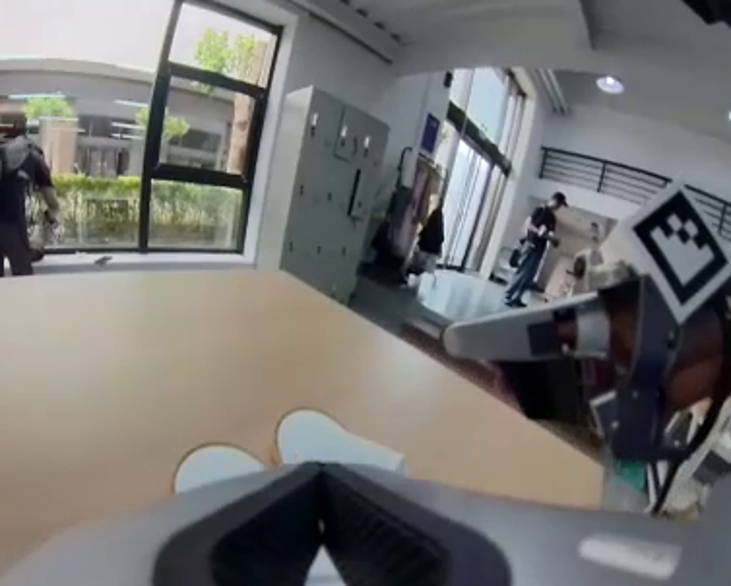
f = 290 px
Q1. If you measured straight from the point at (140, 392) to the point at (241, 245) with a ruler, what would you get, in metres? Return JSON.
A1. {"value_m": 2.36}

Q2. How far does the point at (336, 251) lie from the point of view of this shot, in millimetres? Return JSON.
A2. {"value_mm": 2404}

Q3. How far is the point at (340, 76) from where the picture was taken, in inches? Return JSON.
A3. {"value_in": 89}

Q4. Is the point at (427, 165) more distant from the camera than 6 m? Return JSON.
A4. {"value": false}

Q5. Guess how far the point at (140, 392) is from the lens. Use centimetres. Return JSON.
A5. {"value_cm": 26}

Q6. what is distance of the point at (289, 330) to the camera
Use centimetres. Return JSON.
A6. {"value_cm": 53}

